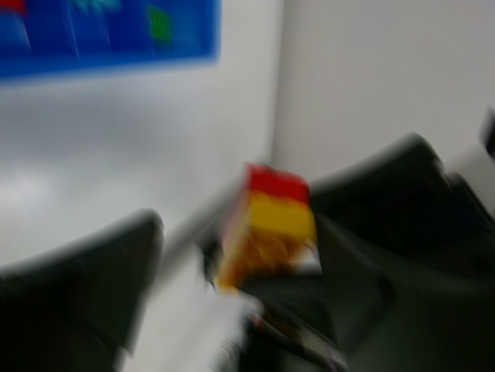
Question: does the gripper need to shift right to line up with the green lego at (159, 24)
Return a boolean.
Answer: False

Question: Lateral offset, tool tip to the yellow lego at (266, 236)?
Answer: 0.015 m right.

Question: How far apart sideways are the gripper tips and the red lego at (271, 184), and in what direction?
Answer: 0.018 m right.

